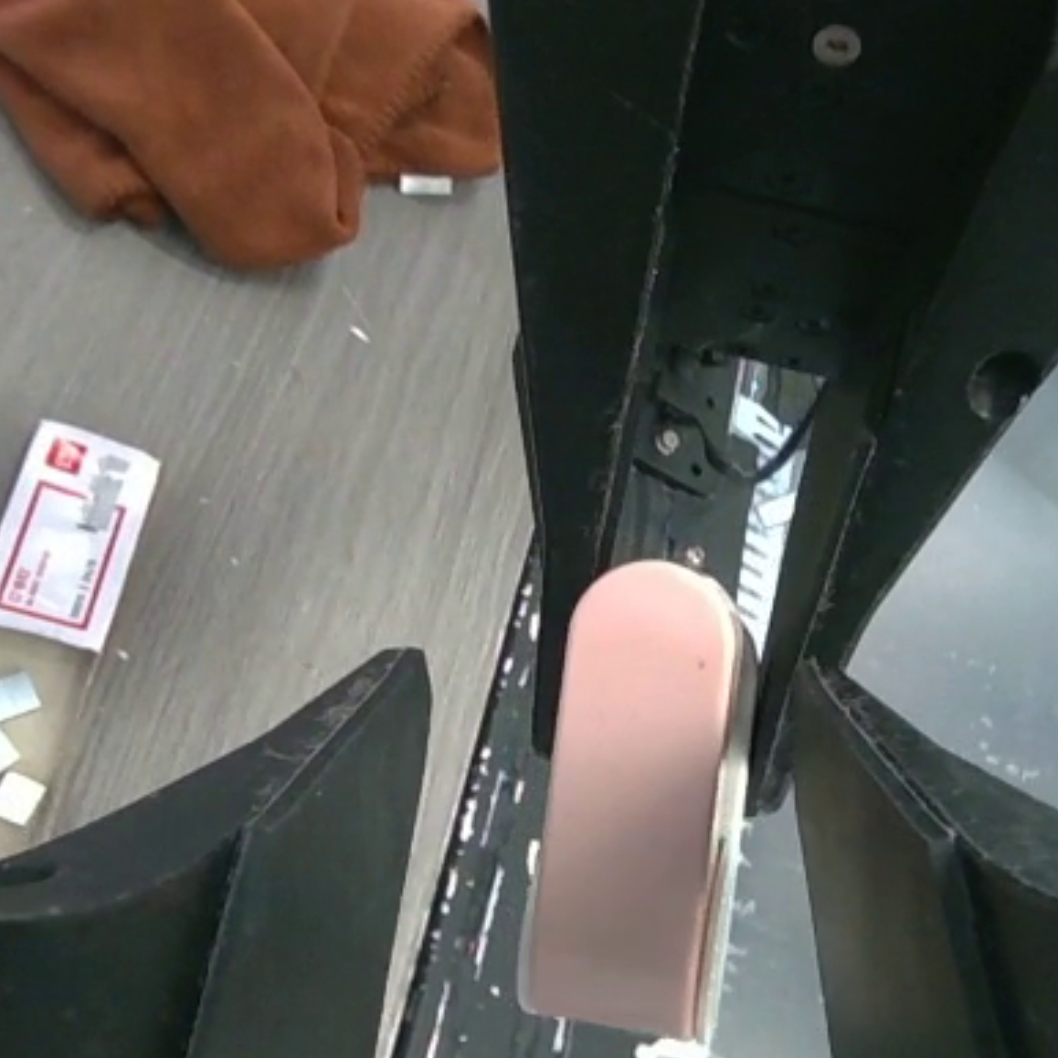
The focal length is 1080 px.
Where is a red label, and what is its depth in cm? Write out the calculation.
Location: (67, 533)
Edges: (33, 635), (99, 438)
Span in pixels = sqrt((99 - 33)**2 + (635 - 438)**2) = 208 px
Physical span ~ 6.7 cm
Depth = focal length * physical span / span in pixels = 1080 * 6.7 / 208 = 34.8 cm
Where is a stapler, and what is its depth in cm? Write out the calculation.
Location: (634, 793)
Edges: (612, 1025), (677, 566)
Span in pixels = sqrt((677 - 612)**2 + (1025 - 566)**2) = 464 px
Physical span ~ 6.1 cm
Depth = focal length * physical span / span in pixels = 1080 * 6.1 / 464 = 14.2 cm
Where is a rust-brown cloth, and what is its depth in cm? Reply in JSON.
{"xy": [209, 53], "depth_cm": 37.1}
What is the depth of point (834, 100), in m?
0.129
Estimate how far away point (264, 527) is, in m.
0.386
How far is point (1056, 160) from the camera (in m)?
0.111
